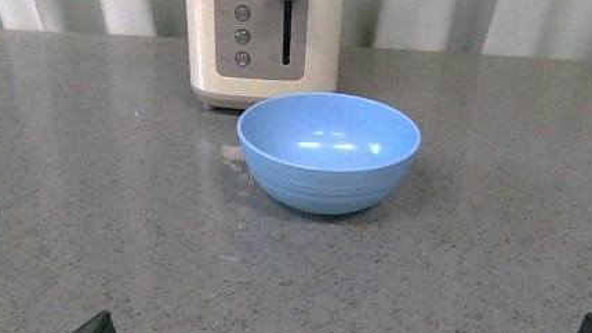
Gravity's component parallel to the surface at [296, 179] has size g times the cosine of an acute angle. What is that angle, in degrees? 14
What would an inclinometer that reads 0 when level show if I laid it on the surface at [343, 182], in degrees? 78
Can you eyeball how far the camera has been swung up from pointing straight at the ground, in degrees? 63
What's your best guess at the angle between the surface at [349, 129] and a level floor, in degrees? 70
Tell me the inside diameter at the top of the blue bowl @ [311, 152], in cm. 12.9
